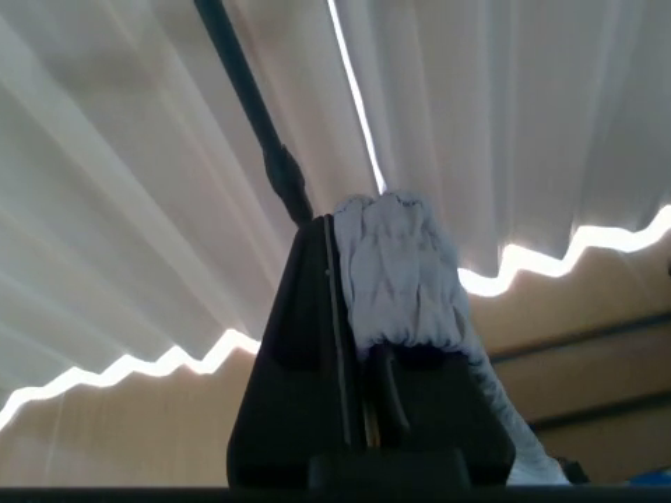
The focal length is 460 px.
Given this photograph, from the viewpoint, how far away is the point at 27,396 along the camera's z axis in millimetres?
1452

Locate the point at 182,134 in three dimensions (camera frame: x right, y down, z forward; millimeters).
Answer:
(-259, -198, 761)

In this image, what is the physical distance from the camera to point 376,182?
90.7 cm

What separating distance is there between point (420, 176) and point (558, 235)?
0.45 m

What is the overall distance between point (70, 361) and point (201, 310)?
0.47 m

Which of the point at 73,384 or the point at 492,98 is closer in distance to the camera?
the point at 492,98

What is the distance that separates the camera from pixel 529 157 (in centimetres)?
95.3

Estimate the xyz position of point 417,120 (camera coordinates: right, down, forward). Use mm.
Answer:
(143, -233, 828)

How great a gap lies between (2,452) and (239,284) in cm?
101.6

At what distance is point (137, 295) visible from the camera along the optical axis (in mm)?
1083

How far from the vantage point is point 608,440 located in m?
1.00

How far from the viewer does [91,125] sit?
0.69 meters

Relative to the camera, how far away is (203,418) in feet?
4.19

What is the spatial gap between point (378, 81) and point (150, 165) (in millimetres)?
411

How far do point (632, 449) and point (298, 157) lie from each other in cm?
90.4

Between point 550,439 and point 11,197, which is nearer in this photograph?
point 11,197

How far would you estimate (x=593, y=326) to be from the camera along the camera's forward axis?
45.10 inches

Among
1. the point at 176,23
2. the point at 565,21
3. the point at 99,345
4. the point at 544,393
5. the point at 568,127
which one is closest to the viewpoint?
the point at 176,23

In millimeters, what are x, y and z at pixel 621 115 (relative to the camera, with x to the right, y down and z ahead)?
(538, -258, 902)

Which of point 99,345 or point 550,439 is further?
point 99,345

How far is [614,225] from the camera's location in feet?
3.91

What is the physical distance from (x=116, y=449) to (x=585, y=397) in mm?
1232

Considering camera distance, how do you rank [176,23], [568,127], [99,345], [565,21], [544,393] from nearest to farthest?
[176,23], [565,21], [568,127], [544,393], [99,345]
